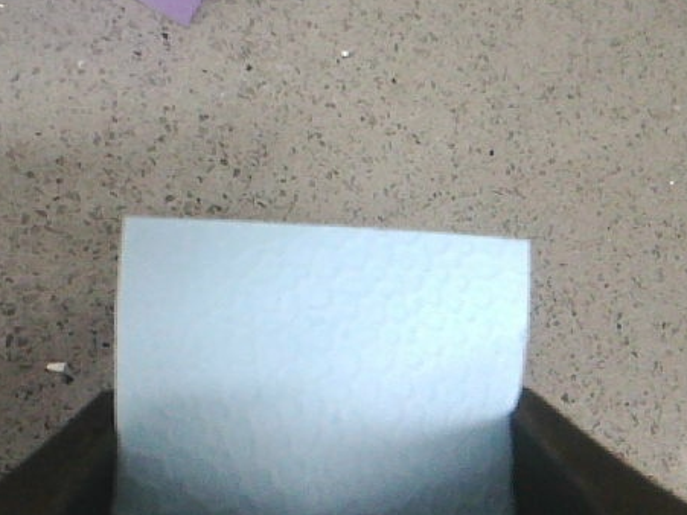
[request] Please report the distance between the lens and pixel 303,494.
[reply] ~10.0 centimeters
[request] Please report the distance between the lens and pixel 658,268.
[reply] ~30.2 centimeters
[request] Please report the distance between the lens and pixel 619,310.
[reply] ~28.9 centimeters
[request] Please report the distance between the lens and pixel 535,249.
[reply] ~28.2 centimeters
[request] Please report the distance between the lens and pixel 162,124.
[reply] ~23.9 centimeters
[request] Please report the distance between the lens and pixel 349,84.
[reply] ~27.0 centimeters
